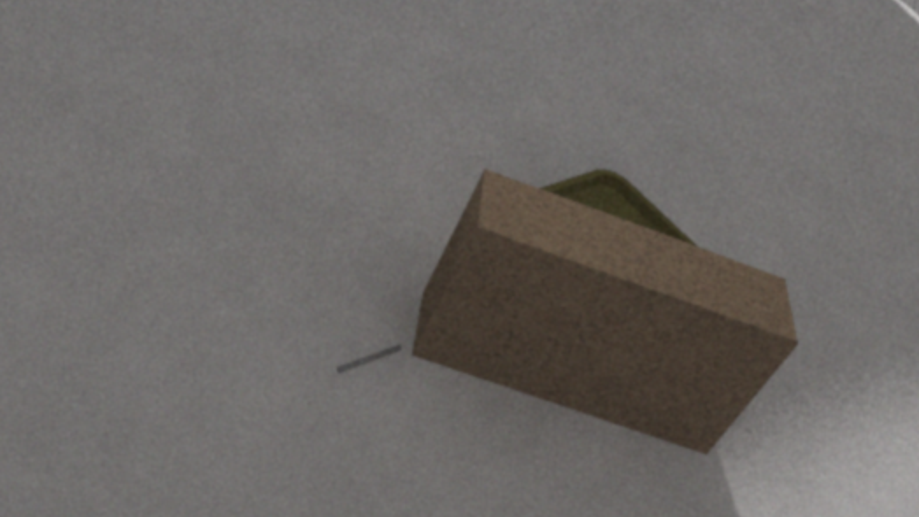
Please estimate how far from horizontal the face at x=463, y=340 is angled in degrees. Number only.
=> 90
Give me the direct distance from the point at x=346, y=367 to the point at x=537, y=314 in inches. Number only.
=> 3.8
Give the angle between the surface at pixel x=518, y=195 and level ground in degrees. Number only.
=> 0
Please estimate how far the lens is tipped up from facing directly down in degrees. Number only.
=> 51
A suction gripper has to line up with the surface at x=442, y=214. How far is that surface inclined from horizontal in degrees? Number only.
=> 0
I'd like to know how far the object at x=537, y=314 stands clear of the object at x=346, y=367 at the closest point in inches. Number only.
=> 0.2
